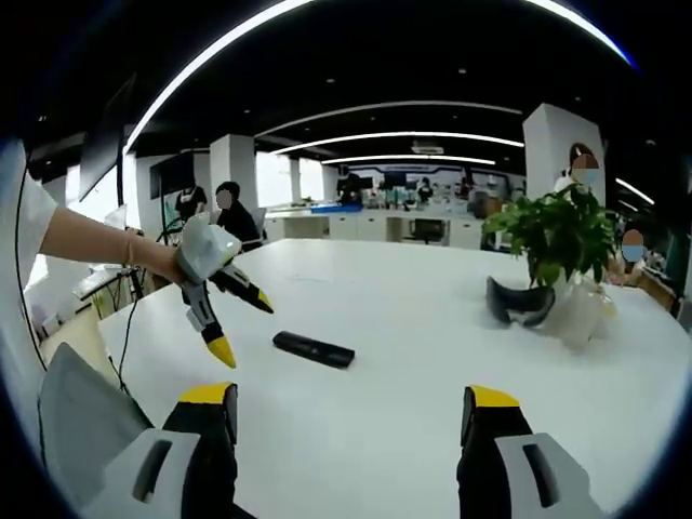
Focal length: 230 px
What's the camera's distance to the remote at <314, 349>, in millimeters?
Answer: About 356 mm.
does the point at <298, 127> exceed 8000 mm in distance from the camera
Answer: No.
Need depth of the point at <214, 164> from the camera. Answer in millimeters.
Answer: About 3269 mm.
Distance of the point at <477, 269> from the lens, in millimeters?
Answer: About 733 mm.
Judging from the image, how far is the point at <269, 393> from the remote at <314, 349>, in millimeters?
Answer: About 104 mm.
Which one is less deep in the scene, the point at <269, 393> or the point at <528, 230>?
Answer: The point at <269, 393>.
